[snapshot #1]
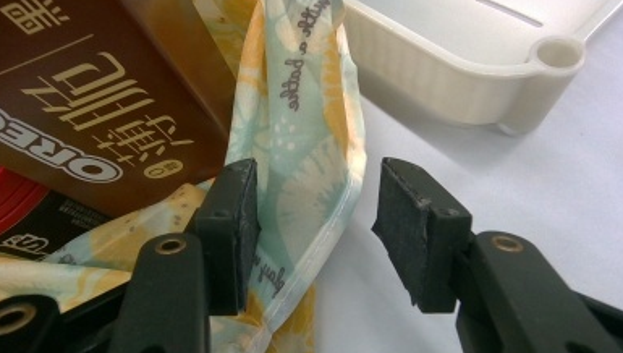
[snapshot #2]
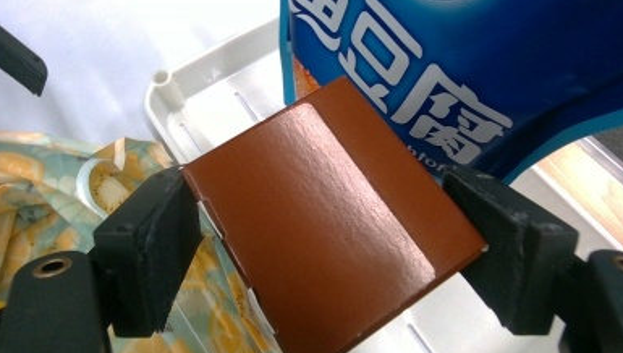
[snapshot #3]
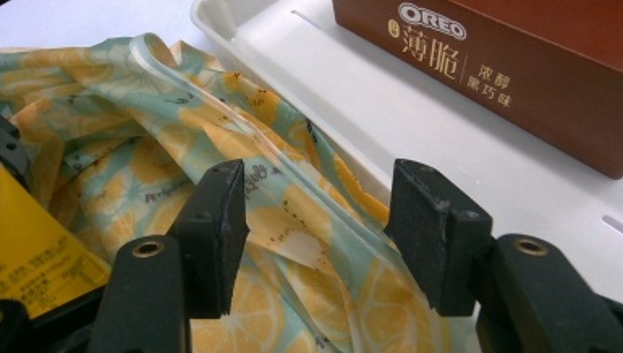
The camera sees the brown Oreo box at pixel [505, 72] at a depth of 7 in.
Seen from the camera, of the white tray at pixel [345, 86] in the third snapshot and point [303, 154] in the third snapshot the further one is the white tray at pixel [345, 86] in the third snapshot.
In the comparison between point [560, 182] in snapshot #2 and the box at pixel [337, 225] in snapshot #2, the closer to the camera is the box at pixel [337, 225] in snapshot #2.
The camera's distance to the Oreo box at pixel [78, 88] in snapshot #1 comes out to 3 in.
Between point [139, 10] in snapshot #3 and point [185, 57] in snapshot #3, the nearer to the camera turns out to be point [185, 57] in snapshot #3.
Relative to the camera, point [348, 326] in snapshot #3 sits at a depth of 5 in.
